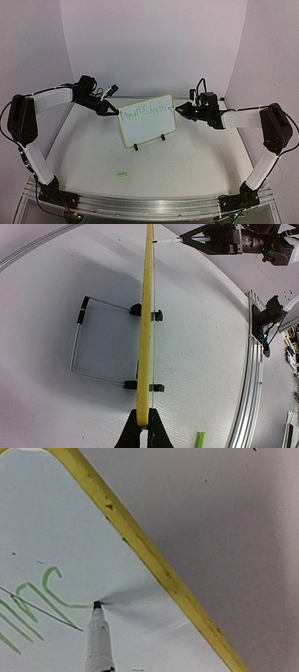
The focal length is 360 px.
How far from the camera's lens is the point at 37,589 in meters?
0.143

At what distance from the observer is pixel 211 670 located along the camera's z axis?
0.159 meters

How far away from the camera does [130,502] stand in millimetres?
368

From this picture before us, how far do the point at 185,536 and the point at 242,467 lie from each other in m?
0.078

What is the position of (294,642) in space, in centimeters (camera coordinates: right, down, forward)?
(9.7, 5.6, 22.7)

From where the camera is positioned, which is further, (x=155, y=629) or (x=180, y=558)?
(x=180, y=558)

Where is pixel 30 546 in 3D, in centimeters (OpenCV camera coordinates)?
(-4.4, -0.5, 12.9)

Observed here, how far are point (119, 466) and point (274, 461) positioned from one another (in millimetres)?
181

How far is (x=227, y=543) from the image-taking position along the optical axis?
28.6 cm

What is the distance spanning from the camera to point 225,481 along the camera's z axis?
308 mm

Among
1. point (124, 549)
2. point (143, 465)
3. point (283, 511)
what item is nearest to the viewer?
point (124, 549)

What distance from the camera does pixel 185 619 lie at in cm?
14.2

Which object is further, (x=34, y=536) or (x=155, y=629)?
(x=155, y=629)

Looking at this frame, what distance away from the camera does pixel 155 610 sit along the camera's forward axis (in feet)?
0.460

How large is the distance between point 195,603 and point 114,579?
0.033 m

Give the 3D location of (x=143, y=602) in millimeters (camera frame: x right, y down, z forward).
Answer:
(-2, 16, 139)

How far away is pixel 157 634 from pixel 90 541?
0.051 metres

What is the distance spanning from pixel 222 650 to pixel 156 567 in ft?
0.170

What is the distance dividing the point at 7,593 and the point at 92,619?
0.140 ft

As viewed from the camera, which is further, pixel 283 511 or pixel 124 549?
pixel 283 511

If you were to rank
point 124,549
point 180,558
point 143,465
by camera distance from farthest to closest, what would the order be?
1. point 143,465
2. point 180,558
3. point 124,549

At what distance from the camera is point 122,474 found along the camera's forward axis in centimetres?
39.3

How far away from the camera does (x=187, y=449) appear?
0.349m
